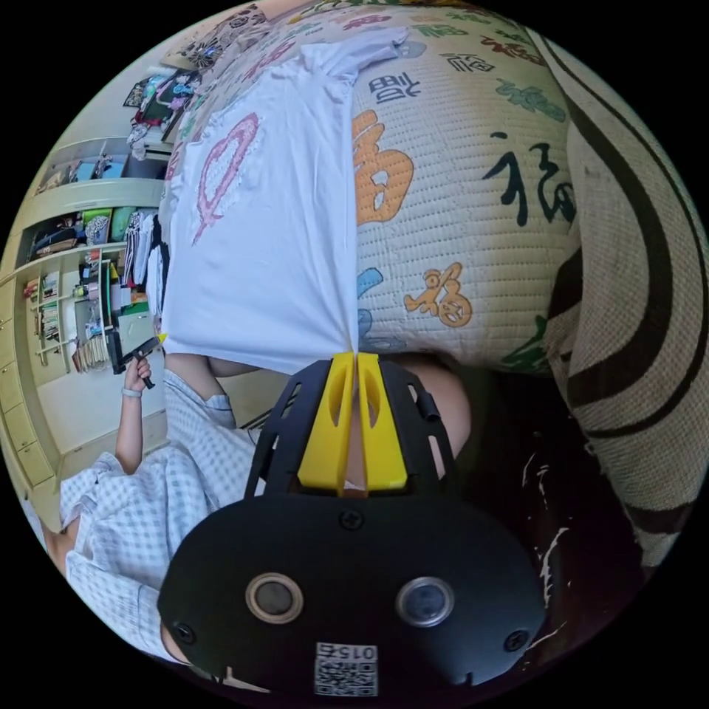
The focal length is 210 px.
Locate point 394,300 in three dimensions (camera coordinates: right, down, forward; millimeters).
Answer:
(38, -54, 184)

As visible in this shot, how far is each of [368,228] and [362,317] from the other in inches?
3.53

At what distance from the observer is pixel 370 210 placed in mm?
172

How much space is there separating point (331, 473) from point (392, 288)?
163mm

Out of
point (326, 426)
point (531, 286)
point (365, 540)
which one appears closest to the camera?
point (365, 540)

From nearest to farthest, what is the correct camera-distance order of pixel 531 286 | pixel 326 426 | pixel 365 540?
pixel 365 540 < pixel 326 426 < pixel 531 286

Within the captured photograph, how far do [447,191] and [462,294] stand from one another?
0.09 metres

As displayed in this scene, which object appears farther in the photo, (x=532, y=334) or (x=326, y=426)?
(x=532, y=334)

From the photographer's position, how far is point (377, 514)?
0.04 metres

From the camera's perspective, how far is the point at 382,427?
0.07 metres

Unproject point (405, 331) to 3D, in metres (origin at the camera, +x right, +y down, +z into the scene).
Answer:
(0.051, -0.028, 0.197)

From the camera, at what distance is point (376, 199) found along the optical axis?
16.6 centimetres

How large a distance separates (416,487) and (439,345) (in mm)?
162

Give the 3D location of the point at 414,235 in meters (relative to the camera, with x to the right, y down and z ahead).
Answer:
(0.054, -0.110, 0.160)

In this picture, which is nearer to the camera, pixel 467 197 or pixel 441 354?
pixel 467 197

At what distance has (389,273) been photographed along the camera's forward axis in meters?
0.18

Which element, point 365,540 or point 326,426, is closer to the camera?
point 365,540

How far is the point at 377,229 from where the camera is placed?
17.4cm

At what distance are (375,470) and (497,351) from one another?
0.18 meters

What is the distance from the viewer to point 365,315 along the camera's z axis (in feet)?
0.68

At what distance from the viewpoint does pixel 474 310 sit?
0.16m

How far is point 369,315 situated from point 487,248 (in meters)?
0.12

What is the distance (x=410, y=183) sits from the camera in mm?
147
